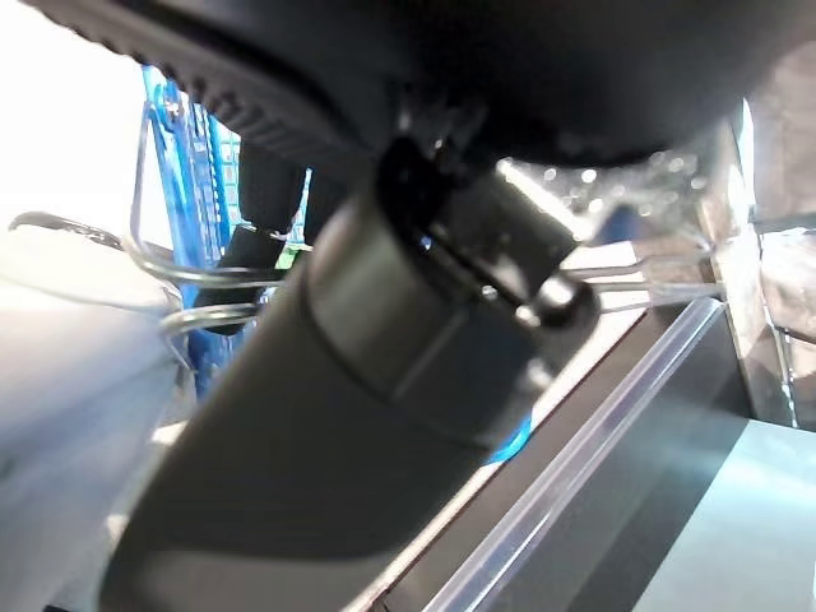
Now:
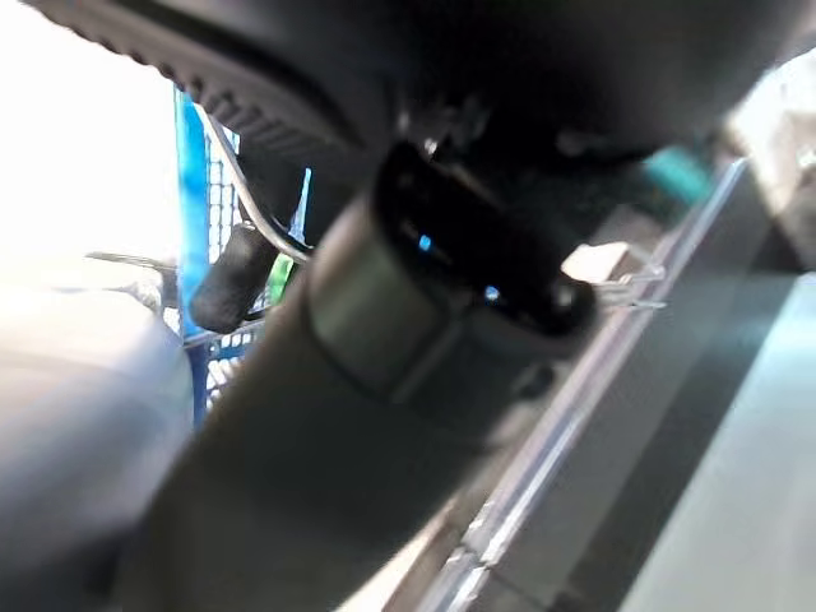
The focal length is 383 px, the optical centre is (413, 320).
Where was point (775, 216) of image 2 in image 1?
[740, 358]
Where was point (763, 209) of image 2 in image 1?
[733, 348]
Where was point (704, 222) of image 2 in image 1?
[684, 349]
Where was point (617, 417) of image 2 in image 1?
[582, 525]
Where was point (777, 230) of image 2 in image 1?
[740, 371]
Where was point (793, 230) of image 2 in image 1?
[750, 376]
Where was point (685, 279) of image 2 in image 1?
[661, 398]
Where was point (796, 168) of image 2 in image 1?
[760, 323]
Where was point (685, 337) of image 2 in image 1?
[652, 455]
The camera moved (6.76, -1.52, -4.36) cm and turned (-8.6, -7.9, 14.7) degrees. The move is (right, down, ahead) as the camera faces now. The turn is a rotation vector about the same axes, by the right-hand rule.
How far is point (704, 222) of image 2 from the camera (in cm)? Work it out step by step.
Same point in image 1: (684, 349)
Lens distortion: small
Without the rotation = (684, 349) rotated by (8.6, 7.9, -14.7) degrees = (767, 205)
Disparity in x = 767 - 704 = 63 px
Pixels from centre = 767 - 413 = 354 px
Depth = (focal length * move right - pixels from centre * move ahead) / disparity = (383 * 6.76 - 354 * (-4.36)) / 63 = (2589.08 - (-1543.44)) / 63 = 4132.52 / 63 = 65.6 cm
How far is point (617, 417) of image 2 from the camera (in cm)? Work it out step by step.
Same point in image 1: (582, 525)
Lens distortion: small
Without the rotation = (582, 525) rotated by (8.6, 7.9, -14.7) degrees = (678, 414)
Disparity in x = 678 - 617 = 61 px
Pixels from centre = 678 - 413 = 265 px
Depth = (focal length * move right - pixels from centre * move ahead) / disparity = (383 * 6.76 - 265 * (-4.36)) / 61 = (2589.08 - (-1155.4)) / 61 = 3744.48 / 61 = 61.4 cm
